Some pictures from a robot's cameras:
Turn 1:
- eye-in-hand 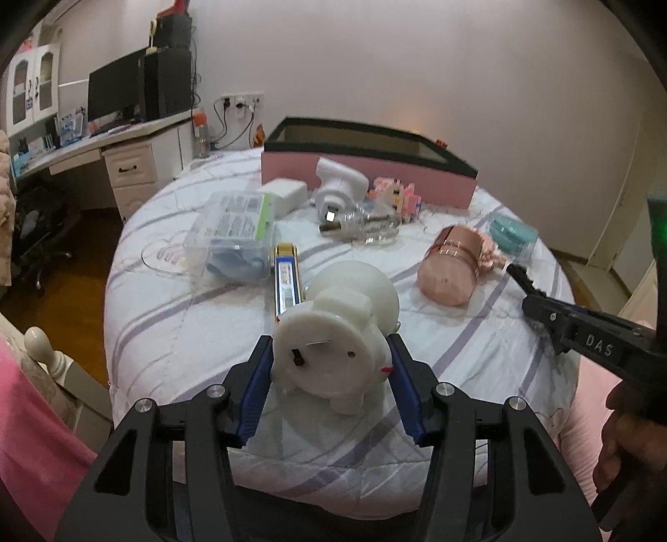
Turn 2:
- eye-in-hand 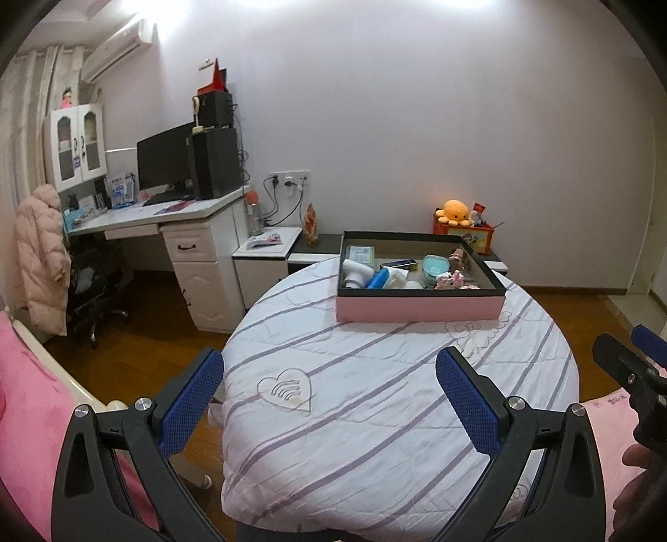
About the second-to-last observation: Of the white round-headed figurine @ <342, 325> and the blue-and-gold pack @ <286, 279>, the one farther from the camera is the blue-and-gold pack.
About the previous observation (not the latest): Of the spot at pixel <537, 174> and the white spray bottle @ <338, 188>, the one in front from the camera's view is the white spray bottle @ <338, 188>.
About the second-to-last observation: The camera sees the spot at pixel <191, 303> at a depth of 15.1 cm.
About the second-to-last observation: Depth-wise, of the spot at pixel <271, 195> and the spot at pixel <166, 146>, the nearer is the spot at pixel <271, 195>.
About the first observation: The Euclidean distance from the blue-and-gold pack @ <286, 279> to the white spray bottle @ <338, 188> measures 11.9 cm.
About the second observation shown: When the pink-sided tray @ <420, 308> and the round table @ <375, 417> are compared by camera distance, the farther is the pink-sided tray.
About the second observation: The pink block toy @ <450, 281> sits 40.5 cm from the camera.
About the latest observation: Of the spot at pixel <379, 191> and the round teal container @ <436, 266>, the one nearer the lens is the round teal container @ <436, 266>.
